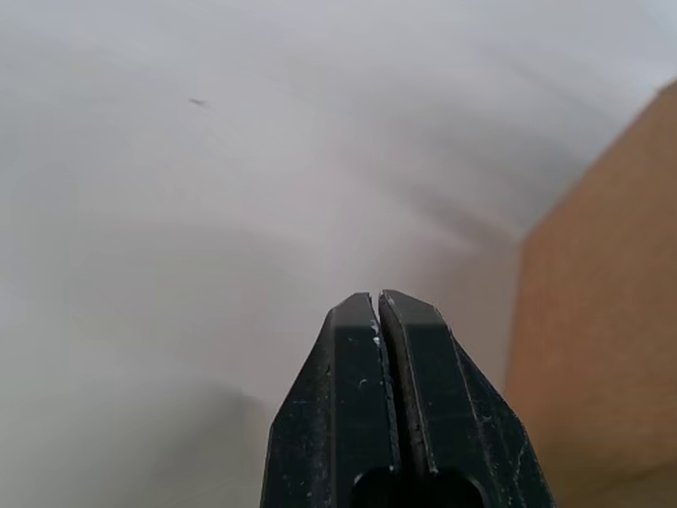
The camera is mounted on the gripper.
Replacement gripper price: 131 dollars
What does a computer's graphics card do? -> It processes and produces the images shown on the screen.
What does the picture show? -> A closed dark gripper points at a blurry, pale surface, with a brown cardboard-like panel on the right.
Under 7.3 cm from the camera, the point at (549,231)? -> No.
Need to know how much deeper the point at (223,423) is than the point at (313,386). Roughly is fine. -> Looks like 3 cm.
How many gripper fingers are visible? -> There are two gripper fingers visible.
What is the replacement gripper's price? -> The replacement gripper costs 131 dollars.
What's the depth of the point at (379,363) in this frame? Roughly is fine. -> Estimated at 7 cm.
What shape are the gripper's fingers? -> Tapered, with narrow flat tips
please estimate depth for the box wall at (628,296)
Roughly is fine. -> Estimated at 10 cm.
